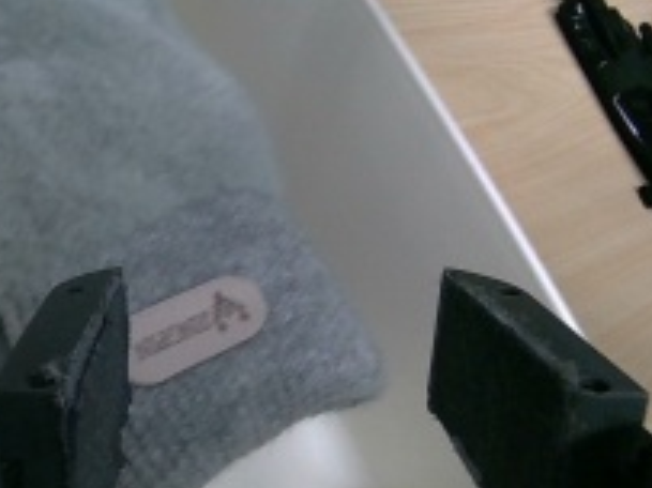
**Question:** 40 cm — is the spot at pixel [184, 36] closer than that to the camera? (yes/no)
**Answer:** yes

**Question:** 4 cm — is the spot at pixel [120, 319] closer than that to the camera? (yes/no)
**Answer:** no

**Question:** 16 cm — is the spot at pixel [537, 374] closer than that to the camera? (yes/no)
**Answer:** yes

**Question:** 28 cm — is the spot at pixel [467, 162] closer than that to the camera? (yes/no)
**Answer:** yes

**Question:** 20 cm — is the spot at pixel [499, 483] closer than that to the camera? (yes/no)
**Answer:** yes

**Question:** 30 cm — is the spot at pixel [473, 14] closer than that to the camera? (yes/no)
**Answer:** no

